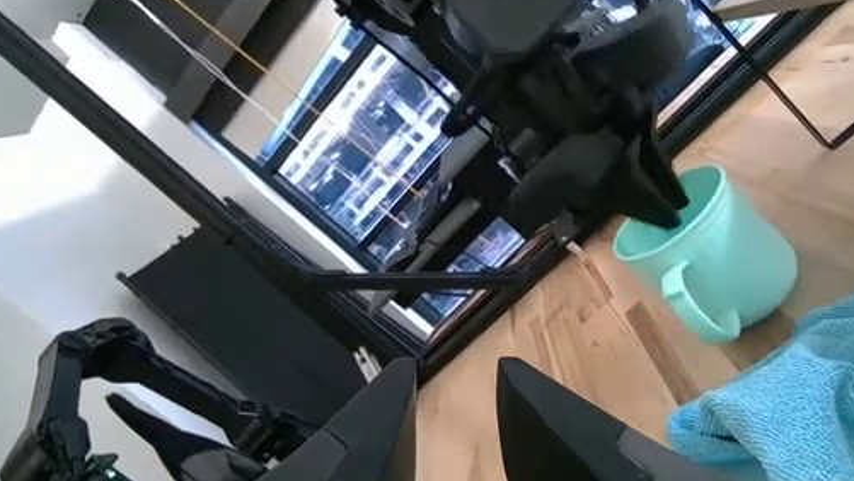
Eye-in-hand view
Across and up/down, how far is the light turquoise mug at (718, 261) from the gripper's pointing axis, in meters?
right: 0.180 meters, then down: 0.050 meters
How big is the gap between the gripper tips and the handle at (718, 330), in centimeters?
29.3 centimeters
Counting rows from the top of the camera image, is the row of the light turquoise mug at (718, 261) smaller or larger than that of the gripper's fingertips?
smaller
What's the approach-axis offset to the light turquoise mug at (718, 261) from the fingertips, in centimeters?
22.7 centimeters
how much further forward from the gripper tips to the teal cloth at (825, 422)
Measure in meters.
0.089 meters
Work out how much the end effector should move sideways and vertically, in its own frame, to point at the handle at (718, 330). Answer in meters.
right: 0.180 meters, then down: 0.089 meters
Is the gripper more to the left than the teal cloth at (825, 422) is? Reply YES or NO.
YES
